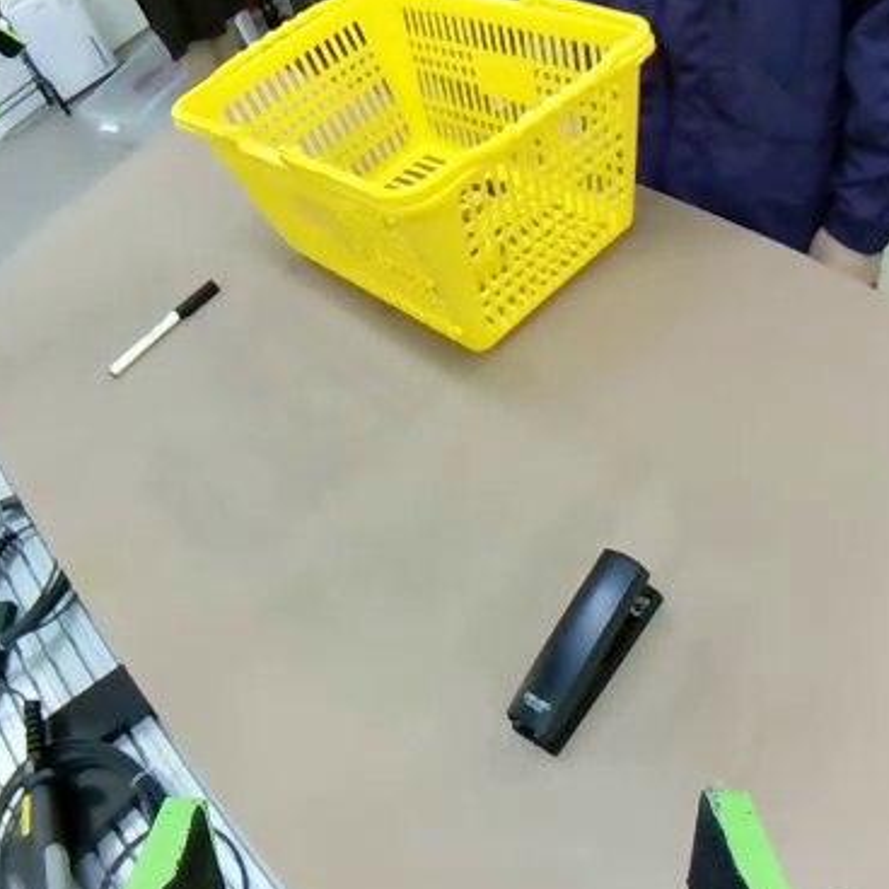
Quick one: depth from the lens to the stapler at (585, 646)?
Approximately 48.0cm
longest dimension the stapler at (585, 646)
Approximately 11.9cm
